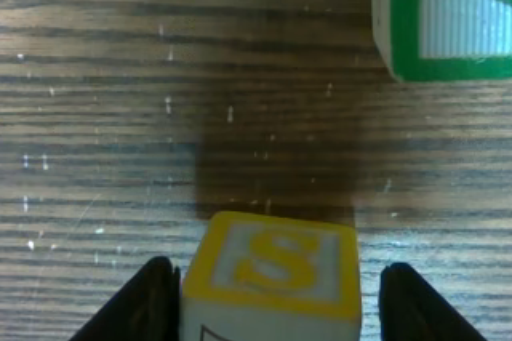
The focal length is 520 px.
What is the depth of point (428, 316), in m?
0.071
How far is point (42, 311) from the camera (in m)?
0.121
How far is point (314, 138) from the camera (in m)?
0.106
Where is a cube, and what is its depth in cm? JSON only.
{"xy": [271, 301], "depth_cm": 8.1}
